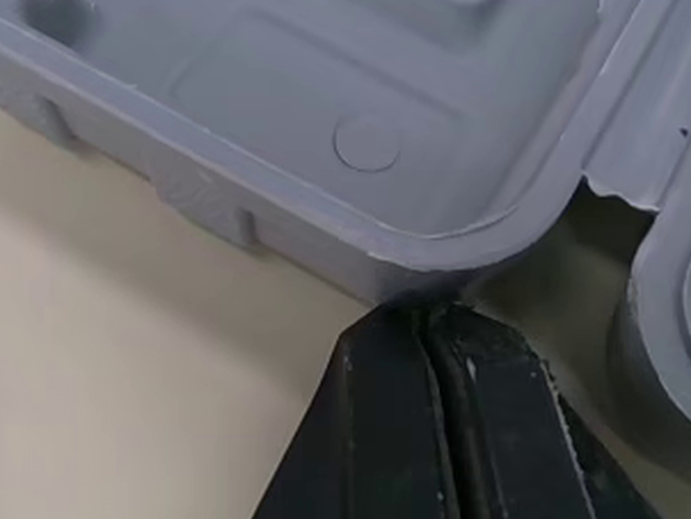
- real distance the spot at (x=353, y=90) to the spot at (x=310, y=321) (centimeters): 2.8
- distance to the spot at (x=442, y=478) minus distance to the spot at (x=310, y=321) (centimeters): -4.0
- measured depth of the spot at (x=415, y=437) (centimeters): 6.6
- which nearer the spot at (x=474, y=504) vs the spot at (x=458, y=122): spot at (x=474, y=504)
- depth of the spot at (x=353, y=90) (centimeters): 10.6
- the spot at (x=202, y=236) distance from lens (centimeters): 10.8
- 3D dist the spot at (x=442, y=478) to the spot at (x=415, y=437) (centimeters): 0.4
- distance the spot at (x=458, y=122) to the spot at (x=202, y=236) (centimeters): 3.3
